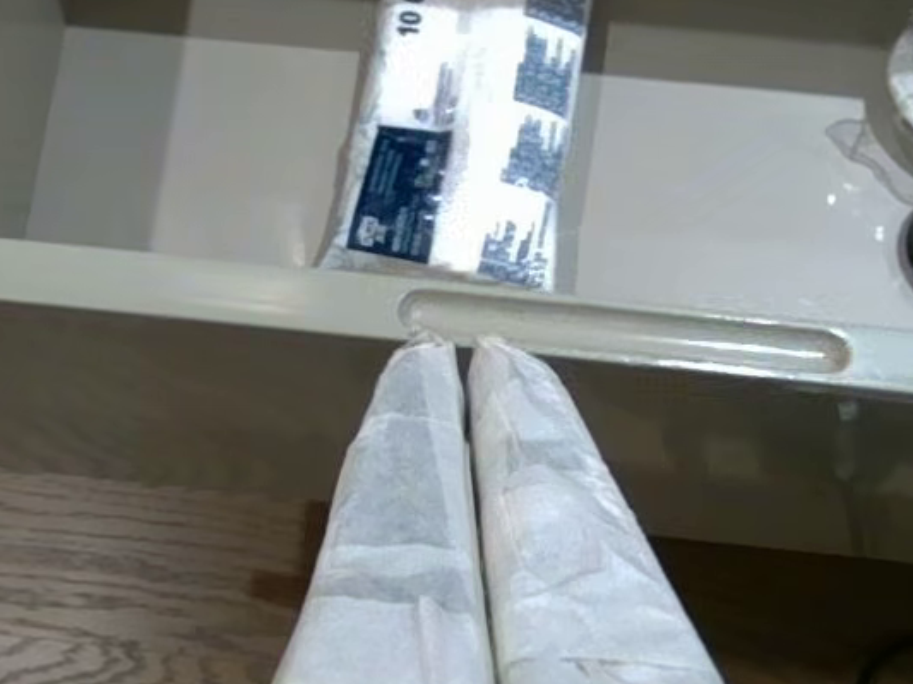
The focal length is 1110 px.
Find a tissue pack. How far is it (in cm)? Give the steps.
Location: (470, 95)
Opposite edges: (362, 84), (575, 116)
Apparent span = sqrt((575 - 362)^2 + (116 - 84)^2) = 215 px
True span: about 10.2 cm
Distance from the camera = focal length * true span / apparent span = 1110 * 10.2 / 215 = 52.7 cm
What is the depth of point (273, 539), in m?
0.890
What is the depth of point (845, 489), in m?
0.386
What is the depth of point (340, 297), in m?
0.308
